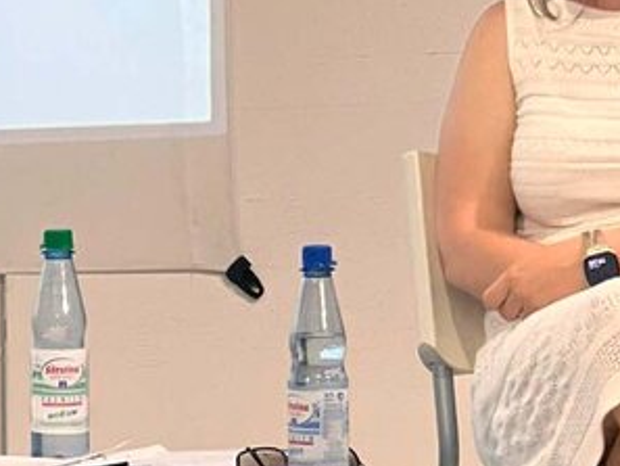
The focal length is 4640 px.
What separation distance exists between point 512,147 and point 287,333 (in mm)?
3938

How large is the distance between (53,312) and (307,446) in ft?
1.18

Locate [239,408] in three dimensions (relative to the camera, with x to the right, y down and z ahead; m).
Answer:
(-0.14, 0.36, 9.46)

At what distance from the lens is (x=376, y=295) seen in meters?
9.62

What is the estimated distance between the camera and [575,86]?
17.9 ft

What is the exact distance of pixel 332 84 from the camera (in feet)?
31.2

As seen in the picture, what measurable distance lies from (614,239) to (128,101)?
159 inches

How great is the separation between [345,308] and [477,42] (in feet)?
13.3

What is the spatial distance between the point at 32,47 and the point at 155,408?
31.9 inches

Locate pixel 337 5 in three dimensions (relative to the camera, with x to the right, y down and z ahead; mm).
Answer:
(55, -464, 9496)

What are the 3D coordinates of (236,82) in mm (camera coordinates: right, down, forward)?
(-147, -303, 9381)

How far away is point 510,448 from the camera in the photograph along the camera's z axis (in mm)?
5078

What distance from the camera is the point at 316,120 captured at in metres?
9.49

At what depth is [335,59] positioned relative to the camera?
950 centimetres

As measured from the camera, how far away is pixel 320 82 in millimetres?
9486

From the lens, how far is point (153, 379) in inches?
368

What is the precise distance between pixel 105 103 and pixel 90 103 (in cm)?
4

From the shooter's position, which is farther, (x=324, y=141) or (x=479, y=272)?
(x=324, y=141)

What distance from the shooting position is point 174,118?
928 centimetres
